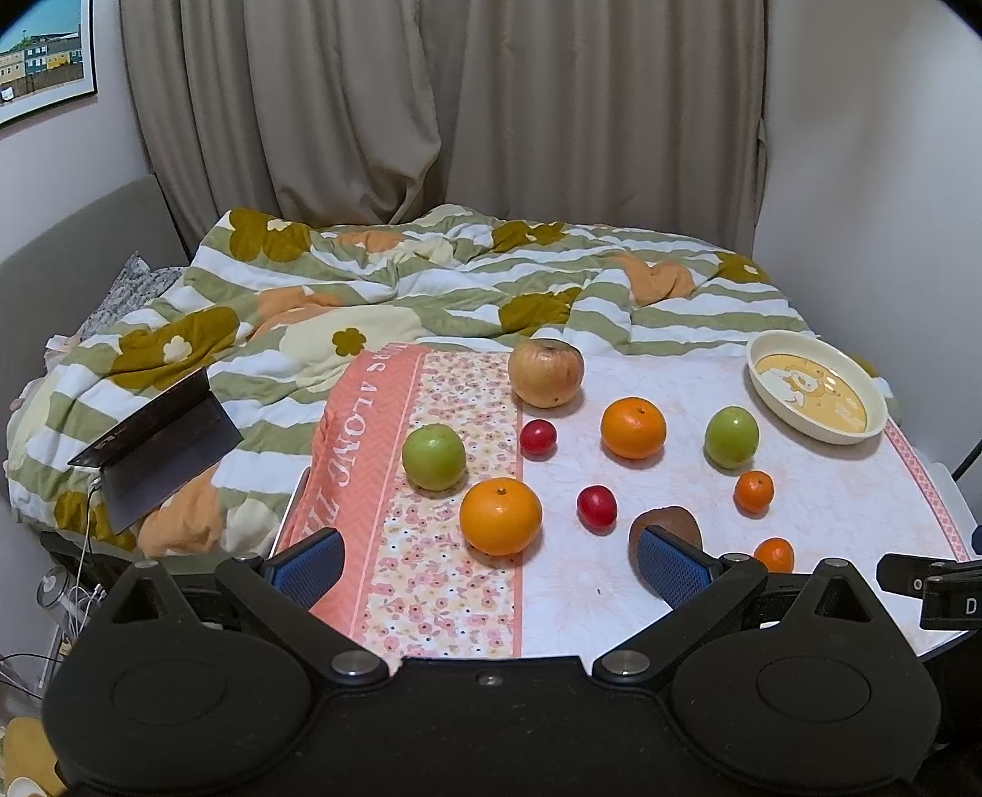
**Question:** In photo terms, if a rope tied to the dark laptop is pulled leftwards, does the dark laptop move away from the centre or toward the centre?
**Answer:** Away from the centre.

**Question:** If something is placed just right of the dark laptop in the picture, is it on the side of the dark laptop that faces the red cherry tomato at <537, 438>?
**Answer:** Yes.

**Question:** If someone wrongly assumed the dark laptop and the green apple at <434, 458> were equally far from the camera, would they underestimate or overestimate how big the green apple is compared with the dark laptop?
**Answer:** Overestimate.

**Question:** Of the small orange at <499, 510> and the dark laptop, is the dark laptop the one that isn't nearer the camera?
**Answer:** Yes.

